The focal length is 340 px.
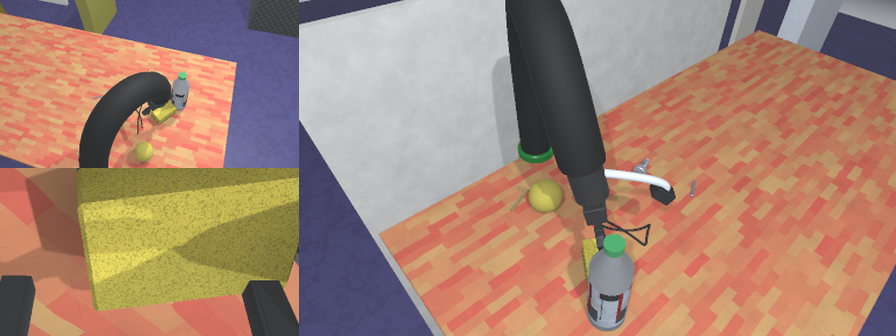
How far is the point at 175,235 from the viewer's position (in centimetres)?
14.0

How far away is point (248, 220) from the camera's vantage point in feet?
0.467

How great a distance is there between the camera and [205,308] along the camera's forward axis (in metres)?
0.236

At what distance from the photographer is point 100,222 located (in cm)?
13.0
